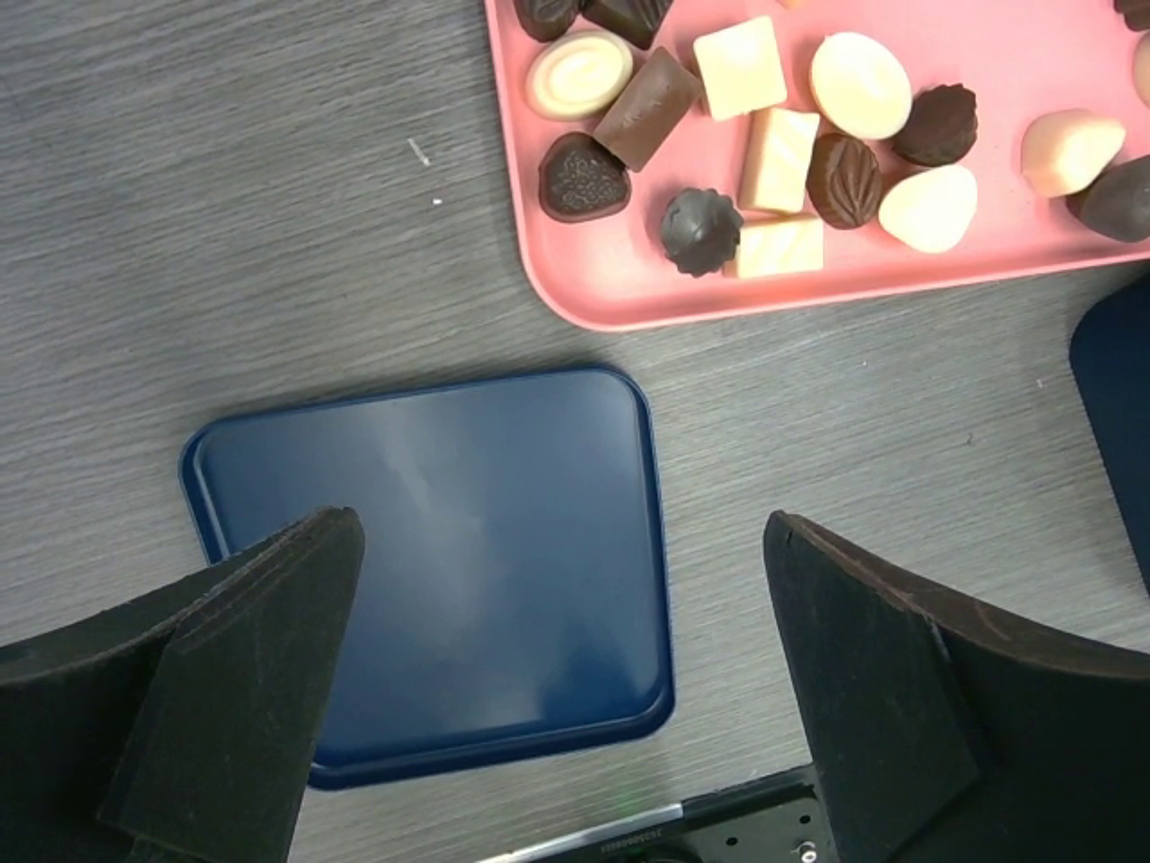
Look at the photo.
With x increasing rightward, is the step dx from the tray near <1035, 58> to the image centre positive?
no
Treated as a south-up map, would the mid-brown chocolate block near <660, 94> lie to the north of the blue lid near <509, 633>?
no
